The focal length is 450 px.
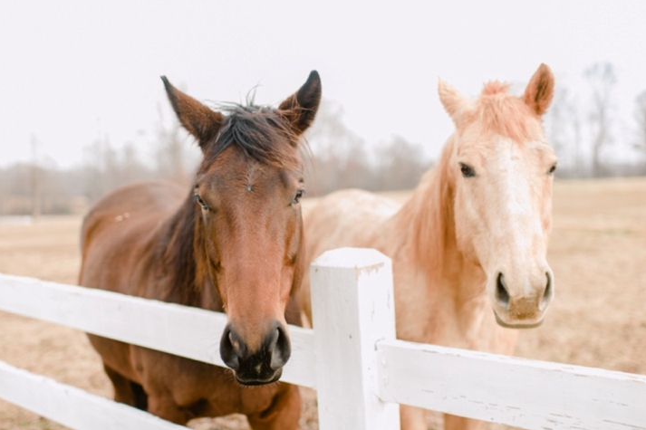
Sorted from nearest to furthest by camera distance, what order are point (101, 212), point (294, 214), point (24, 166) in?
point (294, 214) < point (101, 212) < point (24, 166)

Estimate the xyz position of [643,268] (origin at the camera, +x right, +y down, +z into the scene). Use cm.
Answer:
(590, 98, 836)

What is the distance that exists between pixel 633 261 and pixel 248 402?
941 cm

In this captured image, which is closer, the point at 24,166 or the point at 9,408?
the point at 9,408

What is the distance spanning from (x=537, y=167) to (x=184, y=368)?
1.87m

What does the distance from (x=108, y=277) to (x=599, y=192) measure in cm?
2947

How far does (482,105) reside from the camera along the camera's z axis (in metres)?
2.19

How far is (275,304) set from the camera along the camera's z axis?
137cm

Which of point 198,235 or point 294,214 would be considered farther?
point 198,235

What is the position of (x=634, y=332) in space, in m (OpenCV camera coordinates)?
(3.66, 1.38, 5.34)

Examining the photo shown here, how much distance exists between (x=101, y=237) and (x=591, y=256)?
9.64 meters

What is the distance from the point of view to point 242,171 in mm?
1614

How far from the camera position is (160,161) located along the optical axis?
2200 centimetres

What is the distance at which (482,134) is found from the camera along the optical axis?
2.06 m

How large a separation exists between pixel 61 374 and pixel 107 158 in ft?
163

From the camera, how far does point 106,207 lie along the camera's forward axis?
4.63m

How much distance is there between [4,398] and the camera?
2822mm

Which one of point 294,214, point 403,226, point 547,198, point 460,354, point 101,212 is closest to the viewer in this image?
point 460,354

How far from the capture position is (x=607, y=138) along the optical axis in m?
44.8

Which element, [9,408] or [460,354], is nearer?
[460,354]

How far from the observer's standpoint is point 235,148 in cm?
172

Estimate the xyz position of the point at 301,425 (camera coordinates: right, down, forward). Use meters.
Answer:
(-0.18, 1.78, 3.85)

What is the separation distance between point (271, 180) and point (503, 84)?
58.1 inches
